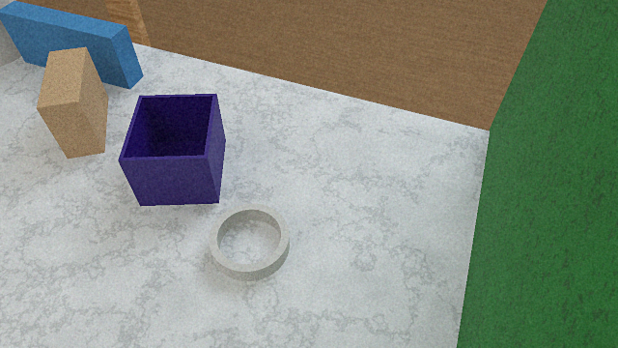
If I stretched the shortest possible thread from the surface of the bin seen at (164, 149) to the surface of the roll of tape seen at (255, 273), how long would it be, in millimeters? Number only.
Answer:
33
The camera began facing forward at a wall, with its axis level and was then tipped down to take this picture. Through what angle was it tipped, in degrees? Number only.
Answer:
49
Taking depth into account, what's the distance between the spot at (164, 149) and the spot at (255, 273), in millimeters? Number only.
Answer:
254
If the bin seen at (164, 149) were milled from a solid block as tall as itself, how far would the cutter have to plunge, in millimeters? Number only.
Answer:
84
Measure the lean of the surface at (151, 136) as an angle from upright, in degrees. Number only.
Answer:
1
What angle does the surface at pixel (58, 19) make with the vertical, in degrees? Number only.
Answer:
90
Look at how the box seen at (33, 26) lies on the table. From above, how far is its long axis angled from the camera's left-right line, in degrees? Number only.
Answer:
20
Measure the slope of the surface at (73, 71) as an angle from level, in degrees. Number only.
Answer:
0
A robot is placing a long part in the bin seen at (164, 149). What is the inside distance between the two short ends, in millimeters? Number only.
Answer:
109
